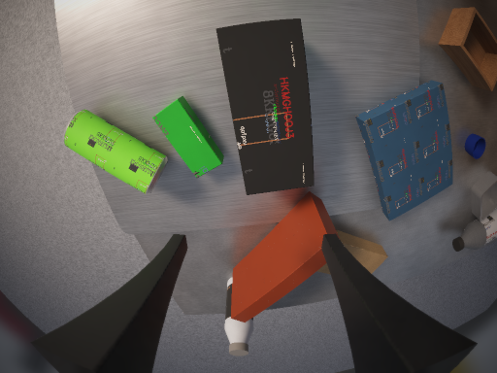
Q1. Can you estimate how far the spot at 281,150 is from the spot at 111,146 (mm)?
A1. 186

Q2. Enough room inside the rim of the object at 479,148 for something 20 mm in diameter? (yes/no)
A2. yes

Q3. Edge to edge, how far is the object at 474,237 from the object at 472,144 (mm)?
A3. 174

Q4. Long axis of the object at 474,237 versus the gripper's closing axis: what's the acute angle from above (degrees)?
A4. 16

